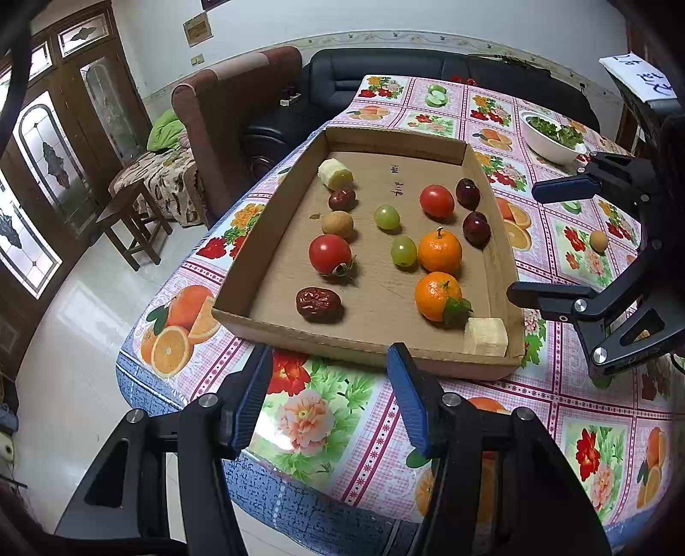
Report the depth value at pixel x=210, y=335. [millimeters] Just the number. 193
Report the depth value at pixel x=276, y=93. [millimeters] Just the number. 1288
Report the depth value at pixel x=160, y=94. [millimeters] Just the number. 1886
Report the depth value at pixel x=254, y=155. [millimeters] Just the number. 1270
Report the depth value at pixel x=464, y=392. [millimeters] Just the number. 147
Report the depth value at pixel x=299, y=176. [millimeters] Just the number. 278
